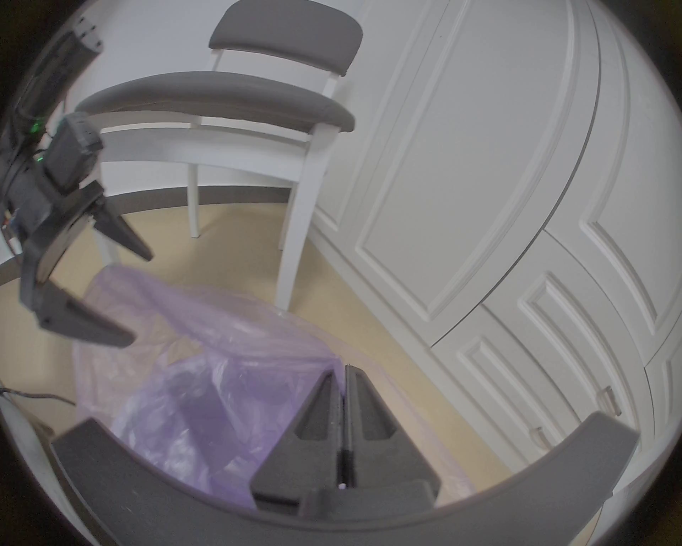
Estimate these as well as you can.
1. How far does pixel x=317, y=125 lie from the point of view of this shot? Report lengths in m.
The camera is 0.156 m from pixel x=317, y=125.
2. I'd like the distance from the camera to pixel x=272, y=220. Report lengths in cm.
Approximately 81.1 cm.
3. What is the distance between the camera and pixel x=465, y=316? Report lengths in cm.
It's about 35.0 cm away.
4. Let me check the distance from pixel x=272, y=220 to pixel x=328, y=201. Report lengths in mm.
Around 325 mm.
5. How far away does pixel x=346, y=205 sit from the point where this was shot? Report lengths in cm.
Maybe 56.9 cm.
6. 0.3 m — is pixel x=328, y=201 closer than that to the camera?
no
